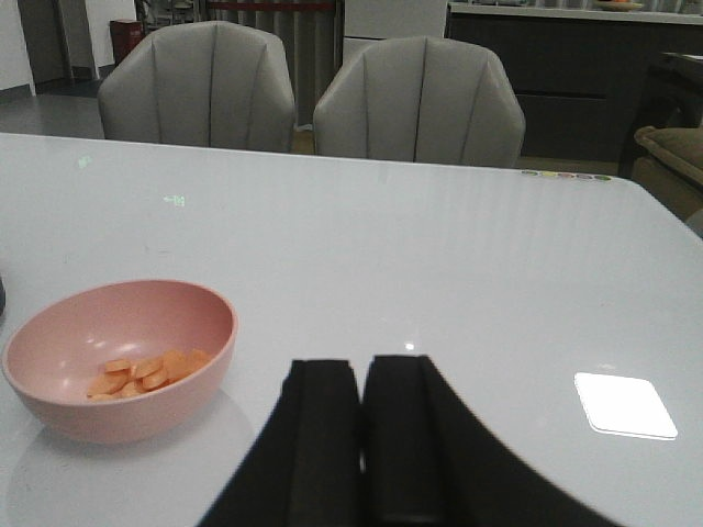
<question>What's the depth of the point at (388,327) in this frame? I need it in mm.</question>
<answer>452 millimeters</answer>
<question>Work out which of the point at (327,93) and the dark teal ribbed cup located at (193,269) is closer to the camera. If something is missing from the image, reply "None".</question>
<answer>None</answer>
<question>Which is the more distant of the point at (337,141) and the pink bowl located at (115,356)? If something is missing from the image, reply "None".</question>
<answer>The point at (337,141)</answer>
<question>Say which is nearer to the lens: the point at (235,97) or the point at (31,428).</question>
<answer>The point at (31,428)</answer>
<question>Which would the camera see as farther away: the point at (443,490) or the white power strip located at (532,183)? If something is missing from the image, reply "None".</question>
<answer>None</answer>
